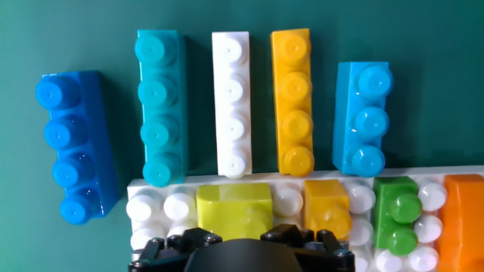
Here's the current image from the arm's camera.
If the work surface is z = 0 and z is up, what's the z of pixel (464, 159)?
0 cm
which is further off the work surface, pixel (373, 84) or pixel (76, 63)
pixel (373, 84)
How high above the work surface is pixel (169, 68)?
4 cm
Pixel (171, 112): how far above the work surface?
5 cm
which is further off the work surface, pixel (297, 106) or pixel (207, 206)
pixel (207, 206)
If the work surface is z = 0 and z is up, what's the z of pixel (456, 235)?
5 cm
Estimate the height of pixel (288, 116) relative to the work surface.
4 cm
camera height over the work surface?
32 cm
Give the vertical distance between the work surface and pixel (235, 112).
3 cm
